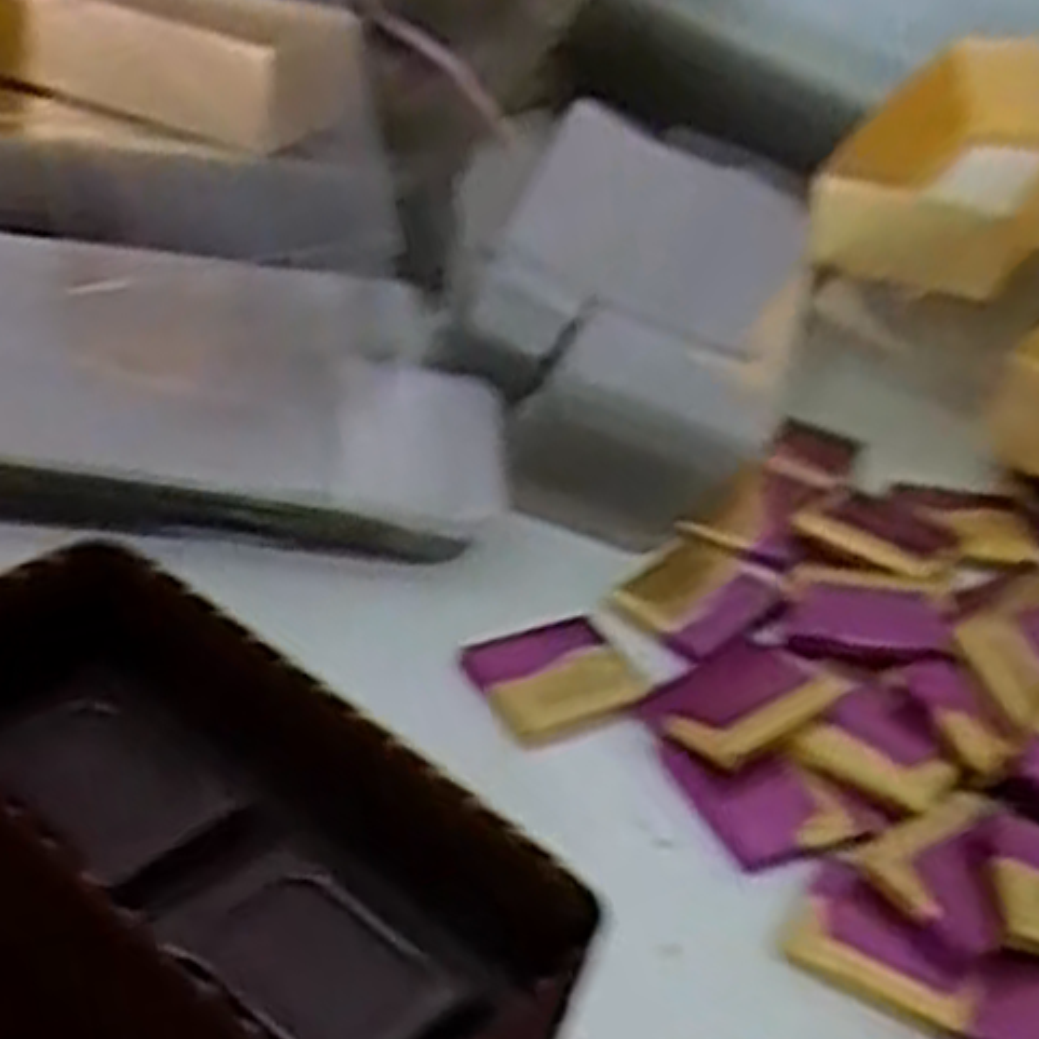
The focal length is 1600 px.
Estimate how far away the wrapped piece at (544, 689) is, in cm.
39.2
